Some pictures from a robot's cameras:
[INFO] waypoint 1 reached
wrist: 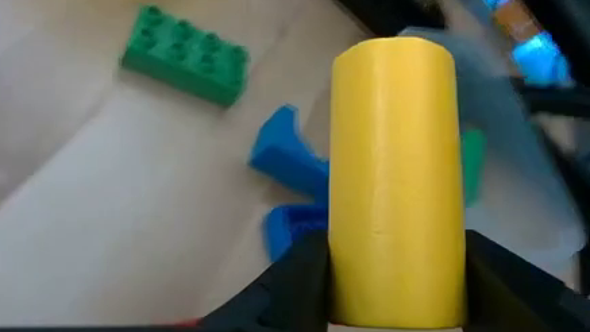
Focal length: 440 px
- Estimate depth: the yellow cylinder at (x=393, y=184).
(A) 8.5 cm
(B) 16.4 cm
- (A)
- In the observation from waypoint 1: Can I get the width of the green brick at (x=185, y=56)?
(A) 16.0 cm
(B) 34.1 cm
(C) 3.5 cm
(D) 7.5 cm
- (C)
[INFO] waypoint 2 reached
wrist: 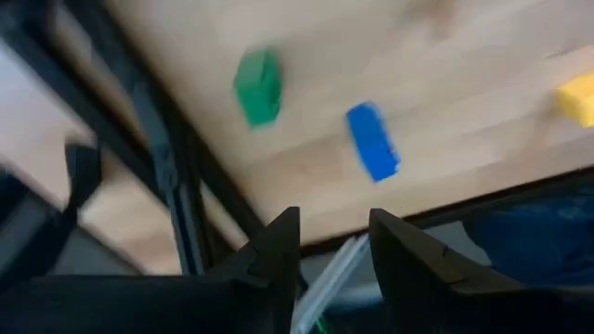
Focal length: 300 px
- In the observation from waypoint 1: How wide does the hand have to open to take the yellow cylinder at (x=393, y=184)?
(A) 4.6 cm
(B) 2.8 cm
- (B)
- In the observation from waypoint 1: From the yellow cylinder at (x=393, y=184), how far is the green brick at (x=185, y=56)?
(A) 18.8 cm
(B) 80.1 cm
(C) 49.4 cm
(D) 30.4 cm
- (A)
